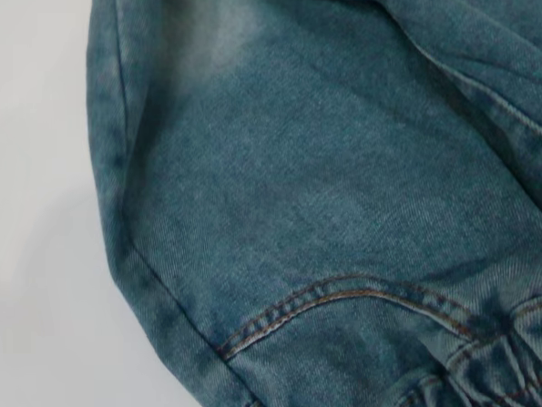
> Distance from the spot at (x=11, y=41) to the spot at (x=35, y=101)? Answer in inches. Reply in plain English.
From the spot at (x=35, y=101) to the spot at (x=11, y=41) it is 2.4 in.
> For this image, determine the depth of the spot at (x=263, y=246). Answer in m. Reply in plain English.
The depth of the spot at (x=263, y=246) is 0.301 m.
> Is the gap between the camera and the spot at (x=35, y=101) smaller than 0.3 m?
No.
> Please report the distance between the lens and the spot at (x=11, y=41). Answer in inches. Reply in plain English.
The spot at (x=11, y=41) has a depth from the camera of 15.3 in.
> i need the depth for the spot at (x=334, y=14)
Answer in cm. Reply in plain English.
In this image, the depth of the spot at (x=334, y=14) is roughly 32.4 cm.
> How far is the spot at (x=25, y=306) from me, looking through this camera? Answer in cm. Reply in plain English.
Along the camera's viewing axis, the spot at (x=25, y=306) is 32.2 cm out.
